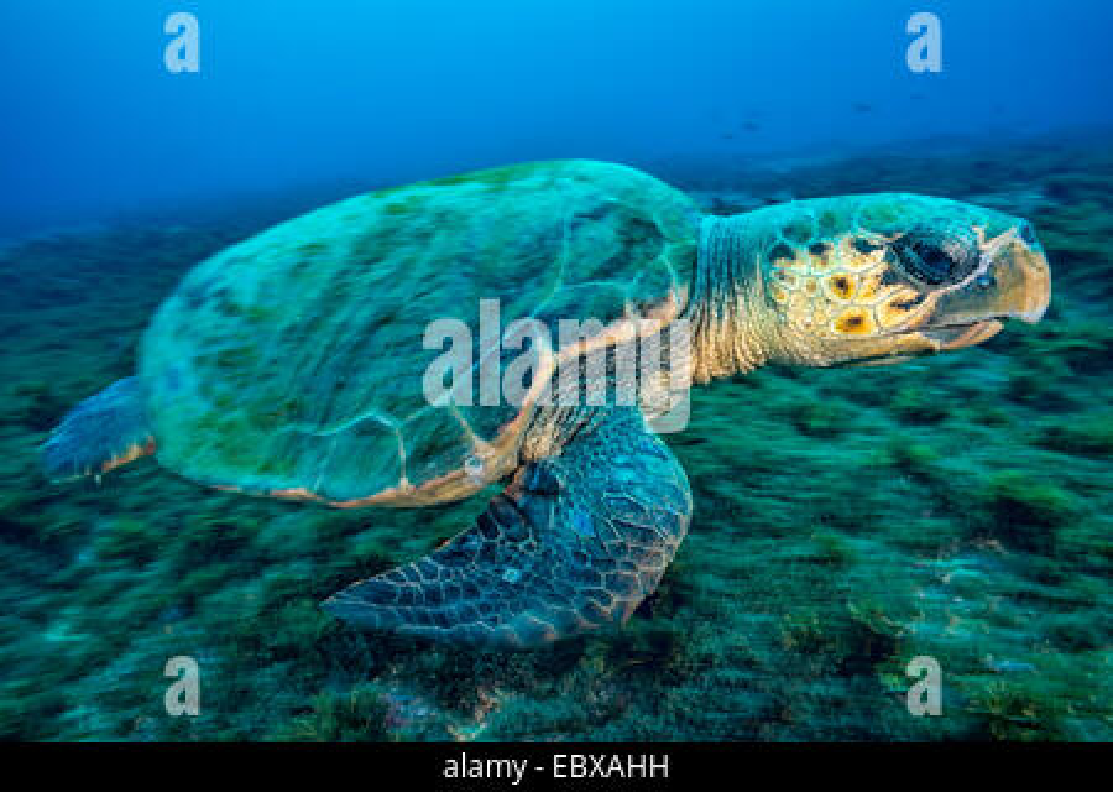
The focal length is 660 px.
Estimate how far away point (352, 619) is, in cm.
67.8
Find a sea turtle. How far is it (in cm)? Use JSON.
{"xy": [572, 444], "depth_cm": 82.4}
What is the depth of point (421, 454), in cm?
74.9
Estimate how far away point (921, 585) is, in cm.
68.9
